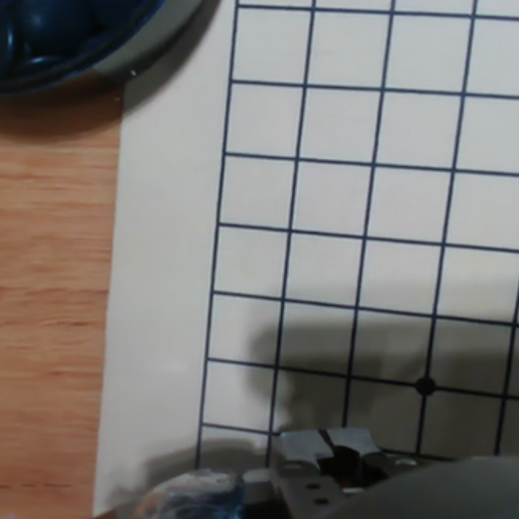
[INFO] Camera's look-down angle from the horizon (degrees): 83 degrees
